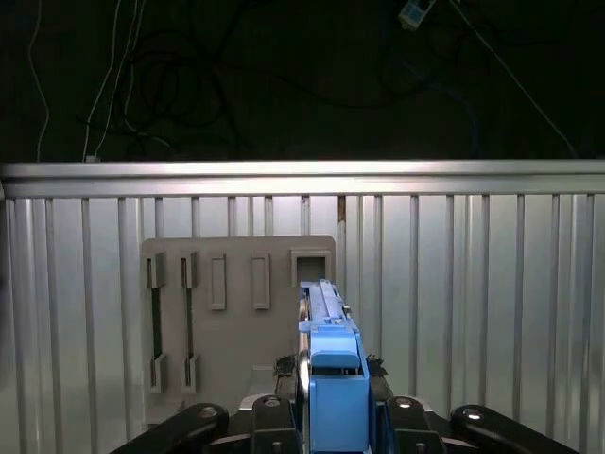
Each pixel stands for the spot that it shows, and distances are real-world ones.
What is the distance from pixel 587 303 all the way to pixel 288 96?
0.990 meters

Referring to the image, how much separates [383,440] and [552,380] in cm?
39.5

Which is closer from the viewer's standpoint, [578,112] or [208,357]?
[208,357]

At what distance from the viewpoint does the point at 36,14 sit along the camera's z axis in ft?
3.933

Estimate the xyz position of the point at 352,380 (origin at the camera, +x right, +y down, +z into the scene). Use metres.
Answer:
(0.017, 0.049, 0.124)

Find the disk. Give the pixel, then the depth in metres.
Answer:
(304,367), 0.136 metres

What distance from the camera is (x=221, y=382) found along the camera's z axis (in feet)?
1.279

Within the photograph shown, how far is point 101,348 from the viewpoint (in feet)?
1.286

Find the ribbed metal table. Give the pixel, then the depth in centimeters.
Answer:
[474,312], 39.6 centimeters

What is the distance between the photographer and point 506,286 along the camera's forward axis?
0.395 meters

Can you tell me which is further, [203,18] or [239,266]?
[203,18]

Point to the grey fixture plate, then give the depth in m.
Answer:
(236, 331), 0.386 m

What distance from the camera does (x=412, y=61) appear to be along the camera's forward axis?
1172 mm

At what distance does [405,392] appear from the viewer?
0.399 meters

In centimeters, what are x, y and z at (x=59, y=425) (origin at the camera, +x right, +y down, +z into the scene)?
(-26.1, 20.7, 39.6)

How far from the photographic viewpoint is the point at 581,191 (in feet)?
1.283

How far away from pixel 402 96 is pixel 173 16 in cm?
76.7

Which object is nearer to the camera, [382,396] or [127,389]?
[382,396]

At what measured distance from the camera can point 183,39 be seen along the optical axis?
117.5 cm

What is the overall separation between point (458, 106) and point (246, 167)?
3.364 feet
